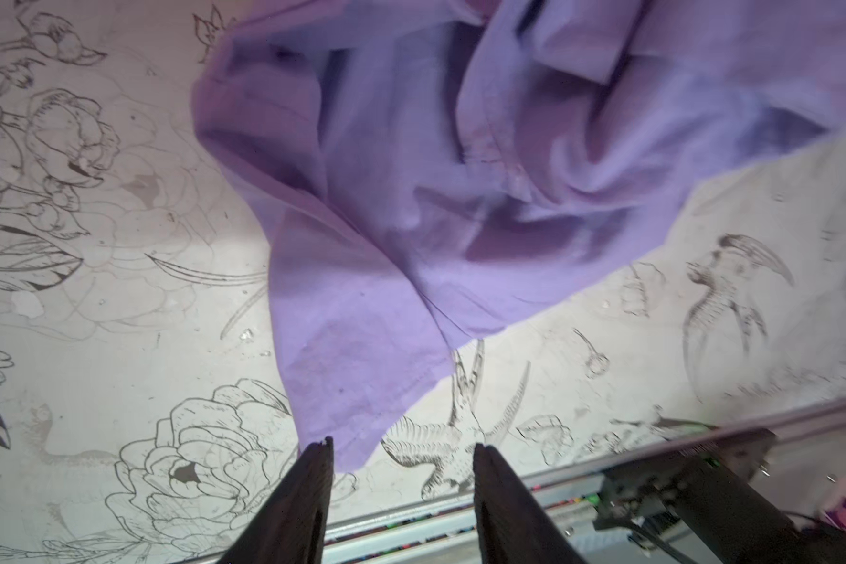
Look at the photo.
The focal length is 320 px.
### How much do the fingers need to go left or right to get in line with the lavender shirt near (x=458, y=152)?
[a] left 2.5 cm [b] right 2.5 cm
[b]

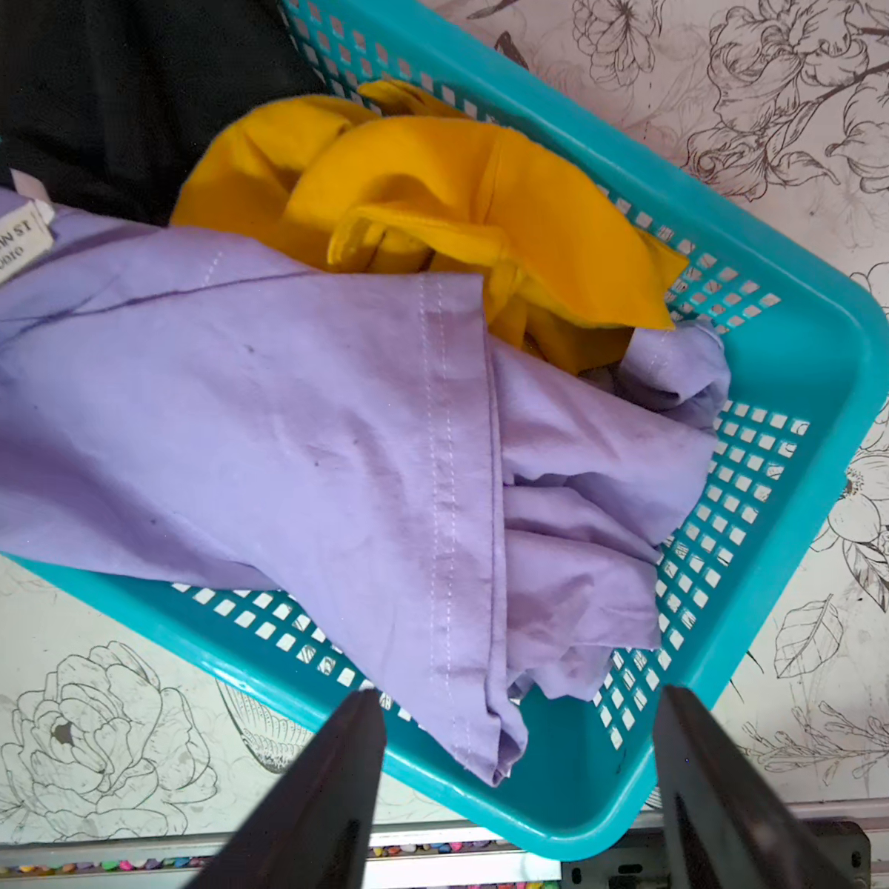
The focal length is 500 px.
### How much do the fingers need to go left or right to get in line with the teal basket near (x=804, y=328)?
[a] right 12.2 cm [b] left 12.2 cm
[a]

